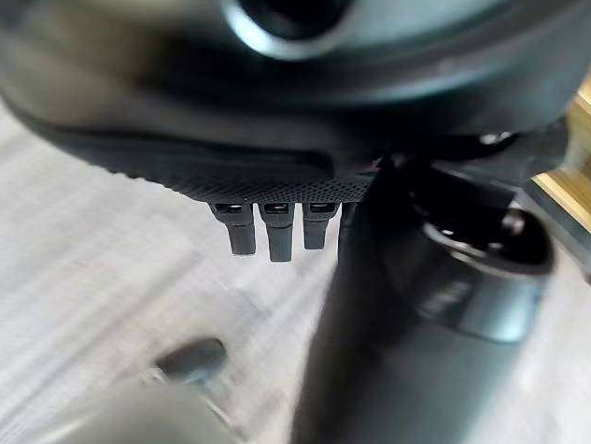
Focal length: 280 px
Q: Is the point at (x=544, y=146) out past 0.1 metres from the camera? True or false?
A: false
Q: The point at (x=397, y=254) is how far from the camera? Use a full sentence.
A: The distance from the camera to the point at (x=397, y=254) is 0.062 metres.
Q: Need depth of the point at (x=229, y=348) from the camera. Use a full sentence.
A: The range from the camera to the point at (x=229, y=348) is 0.556 metres.
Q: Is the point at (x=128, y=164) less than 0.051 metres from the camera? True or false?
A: false
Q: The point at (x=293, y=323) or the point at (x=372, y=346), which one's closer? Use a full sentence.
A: Of the point at (x=372, y=346) and the point at (x=293, y=323), nearest the camera position is the point at (x=372, y=346).
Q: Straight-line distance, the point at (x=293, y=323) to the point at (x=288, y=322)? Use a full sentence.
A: The real-world distance between the point at (x=293, y=323) and the point at (x=288, y=322) is approximately 0.012 metres.
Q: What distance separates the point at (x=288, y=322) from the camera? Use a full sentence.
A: The depth of the point at (x=288, y=322) is 0.587 metres.
